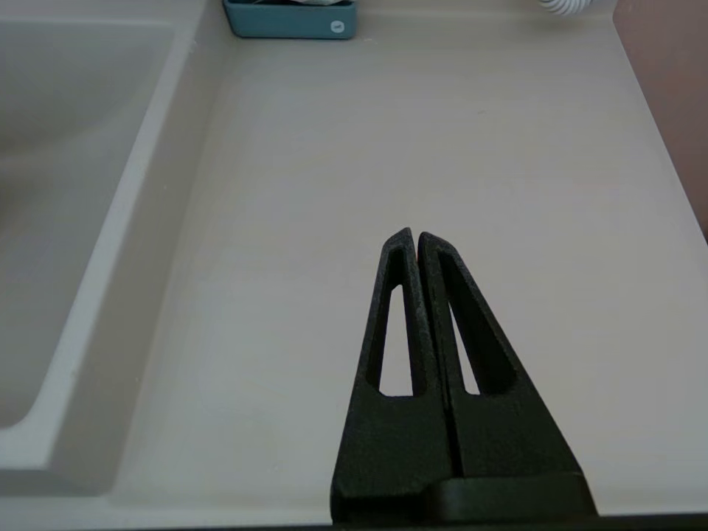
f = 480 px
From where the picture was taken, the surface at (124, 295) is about 27.2cm away.
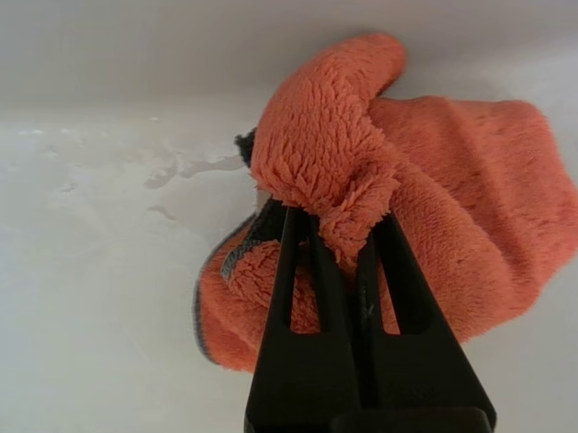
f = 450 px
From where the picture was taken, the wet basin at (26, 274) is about 22.5cm away.
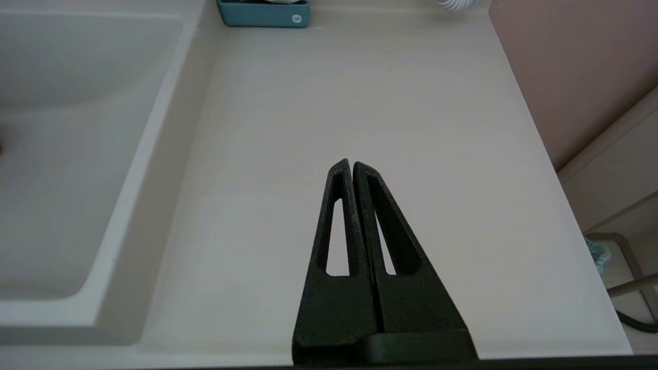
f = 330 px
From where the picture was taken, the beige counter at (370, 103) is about 39.2cm away.
